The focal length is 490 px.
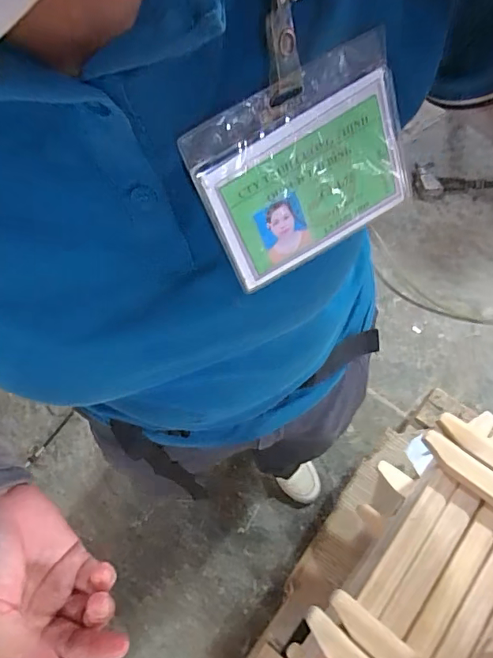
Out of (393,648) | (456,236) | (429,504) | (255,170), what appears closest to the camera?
(255,170)

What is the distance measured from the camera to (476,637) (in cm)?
67.3

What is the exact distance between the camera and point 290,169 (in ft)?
0.706

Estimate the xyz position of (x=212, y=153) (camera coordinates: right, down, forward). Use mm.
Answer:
(-14, -72, 200)

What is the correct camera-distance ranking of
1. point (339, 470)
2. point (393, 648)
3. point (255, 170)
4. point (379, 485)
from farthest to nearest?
point (339, 470)
point (379, 485)
point (393, 648)
point (255, 170)

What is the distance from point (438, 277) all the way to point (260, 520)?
0.851 metres

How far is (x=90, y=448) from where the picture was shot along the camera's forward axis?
127.7 cm

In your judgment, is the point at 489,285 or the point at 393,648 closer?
the point at 393,648

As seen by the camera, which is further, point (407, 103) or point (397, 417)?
point (397, 417)

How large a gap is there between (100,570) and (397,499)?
3.070 ft

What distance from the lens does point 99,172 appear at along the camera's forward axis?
0.200 m

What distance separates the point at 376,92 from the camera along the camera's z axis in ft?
0.703

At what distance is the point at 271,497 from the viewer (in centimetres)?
123.0

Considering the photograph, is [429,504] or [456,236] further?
[456,236]

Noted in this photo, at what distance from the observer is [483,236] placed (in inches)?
58.14

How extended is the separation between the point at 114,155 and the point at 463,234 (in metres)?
1.467

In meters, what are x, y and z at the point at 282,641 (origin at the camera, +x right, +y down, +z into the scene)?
(0.074, 0.647, 1.006)

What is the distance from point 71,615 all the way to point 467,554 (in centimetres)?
65.0

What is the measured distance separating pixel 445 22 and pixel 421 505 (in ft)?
2.336

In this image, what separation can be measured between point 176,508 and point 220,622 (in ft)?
0.902

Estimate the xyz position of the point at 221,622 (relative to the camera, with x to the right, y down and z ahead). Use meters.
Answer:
(-0.057, 0.669, 1.107)

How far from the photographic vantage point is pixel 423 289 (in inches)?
56.10

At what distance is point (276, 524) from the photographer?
47.40 inches
